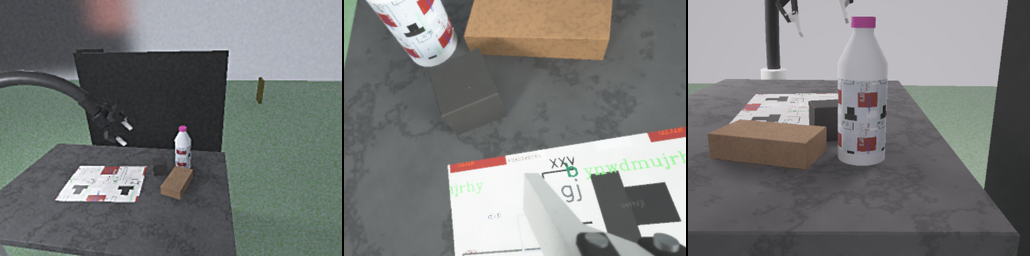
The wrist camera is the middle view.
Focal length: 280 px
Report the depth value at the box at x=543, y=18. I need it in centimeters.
Maybe 28.3 cm.

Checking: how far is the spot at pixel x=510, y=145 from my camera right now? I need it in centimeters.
Looks like 28.1 cm.

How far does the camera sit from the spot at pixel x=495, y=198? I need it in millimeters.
Estimated at 265 mm.

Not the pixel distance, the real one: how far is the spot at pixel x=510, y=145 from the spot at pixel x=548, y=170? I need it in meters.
0.041 m or so.

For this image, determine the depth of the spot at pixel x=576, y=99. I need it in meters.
0.290 m or so.

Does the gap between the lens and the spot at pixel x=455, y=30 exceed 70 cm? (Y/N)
N

